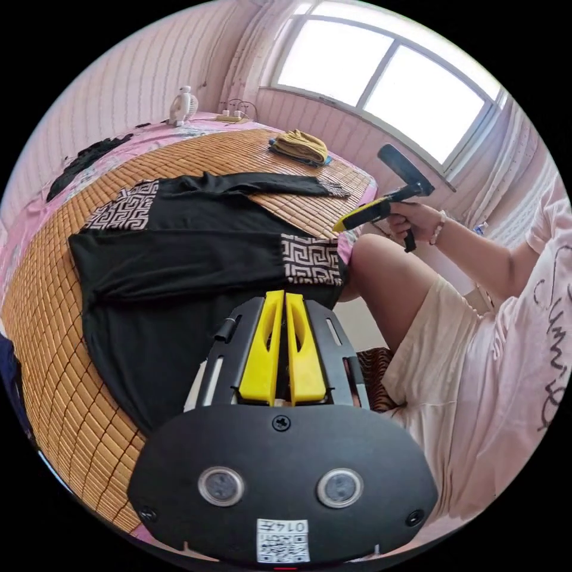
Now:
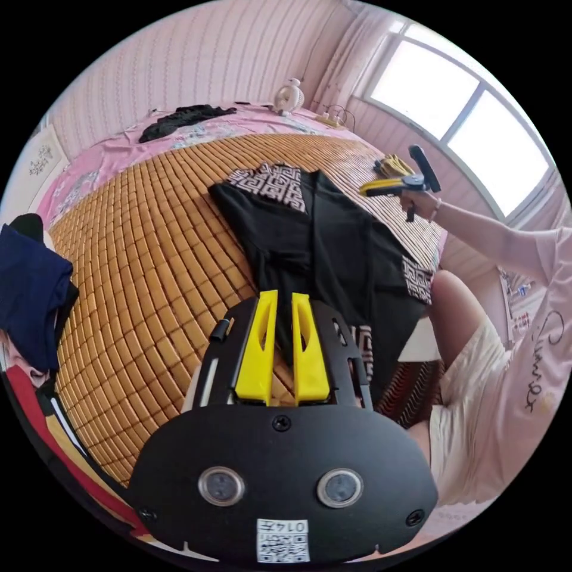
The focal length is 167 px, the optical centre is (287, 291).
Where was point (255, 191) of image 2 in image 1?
[103, 226]
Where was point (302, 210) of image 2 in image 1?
[142, 227]
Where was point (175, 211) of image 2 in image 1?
[52, 274]
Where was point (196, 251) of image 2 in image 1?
[60, 309]
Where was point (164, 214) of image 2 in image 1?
[47, 279]
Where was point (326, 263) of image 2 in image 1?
[156, 282]
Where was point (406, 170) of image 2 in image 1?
[309, 141]
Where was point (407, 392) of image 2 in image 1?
hidden
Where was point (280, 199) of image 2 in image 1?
[122, 226]
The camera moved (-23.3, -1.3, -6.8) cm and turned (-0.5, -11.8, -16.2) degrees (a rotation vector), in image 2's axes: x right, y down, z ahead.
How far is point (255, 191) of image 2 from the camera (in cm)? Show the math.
In image 1: (103, 226)
Lens distortion: too large to triangulate
Depth by eye ≈ 36.6 cm
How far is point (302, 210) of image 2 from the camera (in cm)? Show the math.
In image 1: (142, 227)
Lens distortion: too large to triangulate
Depth by eye ≈ 37.5 cm
